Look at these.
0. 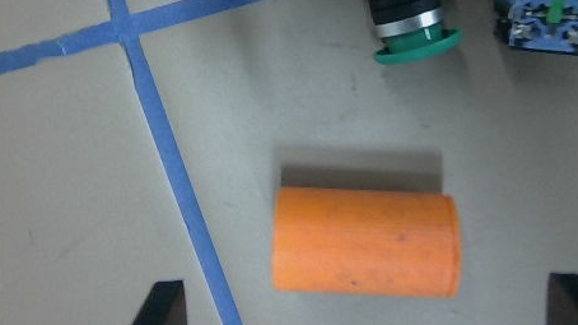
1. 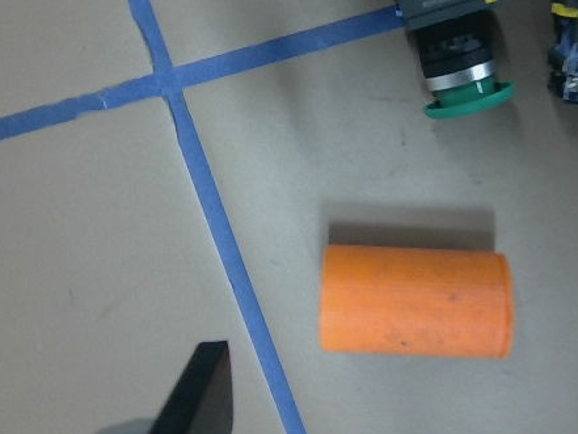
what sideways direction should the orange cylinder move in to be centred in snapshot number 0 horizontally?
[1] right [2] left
[2]
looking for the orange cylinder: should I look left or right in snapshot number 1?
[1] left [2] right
[2]
